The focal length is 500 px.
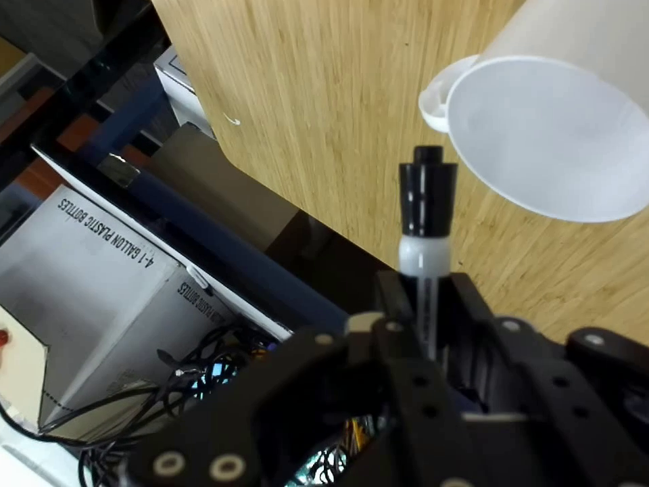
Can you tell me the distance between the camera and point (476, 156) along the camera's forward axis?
0.19 metres

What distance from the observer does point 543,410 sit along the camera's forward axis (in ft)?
0.30

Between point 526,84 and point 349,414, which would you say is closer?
point 349,414

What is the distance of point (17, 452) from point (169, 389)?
0.83 m

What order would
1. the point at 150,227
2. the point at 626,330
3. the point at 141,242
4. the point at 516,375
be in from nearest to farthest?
the point at 516,375 → the point at 626,330 → the point at 150,227 → the point at 141,242

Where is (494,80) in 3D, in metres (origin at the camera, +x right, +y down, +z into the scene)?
(0.055, -0.053, 0.160)

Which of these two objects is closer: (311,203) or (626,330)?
(626,330)

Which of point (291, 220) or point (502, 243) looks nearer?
point (502, 243)

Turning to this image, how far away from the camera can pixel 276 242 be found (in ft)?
2.70

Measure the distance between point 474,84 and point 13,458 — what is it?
5.065 ft

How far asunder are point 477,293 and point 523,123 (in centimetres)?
6.9

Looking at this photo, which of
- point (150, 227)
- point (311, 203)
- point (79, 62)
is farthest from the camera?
point (79, 62)

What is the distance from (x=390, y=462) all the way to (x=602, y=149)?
135mm

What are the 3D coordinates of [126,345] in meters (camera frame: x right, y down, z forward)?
(-0.302, 0.156, 0.764)

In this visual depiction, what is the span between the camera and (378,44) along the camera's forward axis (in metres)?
0.30

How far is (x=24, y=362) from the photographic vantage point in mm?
680

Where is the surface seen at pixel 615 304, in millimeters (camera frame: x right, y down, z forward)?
(213, 45, 359)

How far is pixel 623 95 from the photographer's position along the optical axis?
0.424 ft

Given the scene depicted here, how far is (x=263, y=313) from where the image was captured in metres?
0.69

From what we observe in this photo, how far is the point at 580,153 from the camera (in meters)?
0.17

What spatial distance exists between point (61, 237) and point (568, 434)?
2.932 ft

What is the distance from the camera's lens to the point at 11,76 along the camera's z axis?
3540mm

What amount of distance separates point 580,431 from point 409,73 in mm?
254
